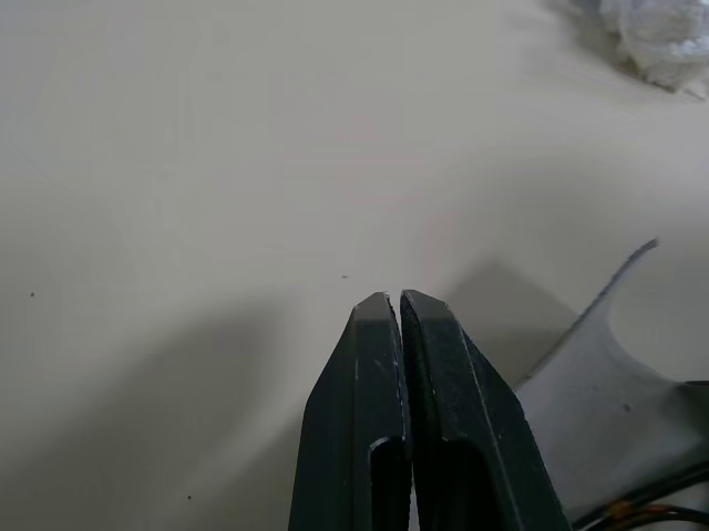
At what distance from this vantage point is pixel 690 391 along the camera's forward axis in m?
0.150

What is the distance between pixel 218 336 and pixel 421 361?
75 mm

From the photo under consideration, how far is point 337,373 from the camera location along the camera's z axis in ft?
0.234

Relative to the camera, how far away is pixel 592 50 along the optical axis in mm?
251

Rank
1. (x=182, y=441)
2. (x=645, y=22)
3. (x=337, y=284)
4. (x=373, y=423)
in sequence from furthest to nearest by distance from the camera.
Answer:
(x=645, y=22)
(x=337, y=284)
(x=182, y=441)
(x=373, y=423)

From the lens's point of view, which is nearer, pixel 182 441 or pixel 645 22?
pixel 182 441

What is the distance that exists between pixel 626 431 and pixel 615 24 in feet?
0.752

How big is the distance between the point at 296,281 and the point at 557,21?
23.8 centimetres

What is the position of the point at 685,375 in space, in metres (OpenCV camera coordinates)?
(0.117, 0.038, 0.153)

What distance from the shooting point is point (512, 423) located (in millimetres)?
62

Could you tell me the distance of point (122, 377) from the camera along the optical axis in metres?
0.117

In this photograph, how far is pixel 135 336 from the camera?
0.123 m

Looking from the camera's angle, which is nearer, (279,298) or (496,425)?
(496,425)

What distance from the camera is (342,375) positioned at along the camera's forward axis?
0.070 metres

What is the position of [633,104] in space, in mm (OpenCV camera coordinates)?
(151, -89, 234)

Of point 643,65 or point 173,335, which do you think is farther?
point 643,65

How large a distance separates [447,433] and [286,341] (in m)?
0.079

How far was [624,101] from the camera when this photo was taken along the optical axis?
23.3 cm

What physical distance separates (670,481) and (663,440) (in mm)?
12

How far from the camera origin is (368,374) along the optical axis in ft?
0.222

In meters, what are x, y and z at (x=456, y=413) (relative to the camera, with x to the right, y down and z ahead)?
(0.014, 0.020, 0.061)

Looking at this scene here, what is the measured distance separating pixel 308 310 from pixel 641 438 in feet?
0.377

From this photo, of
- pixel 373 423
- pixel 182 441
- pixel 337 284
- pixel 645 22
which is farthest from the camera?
pixel 645 22
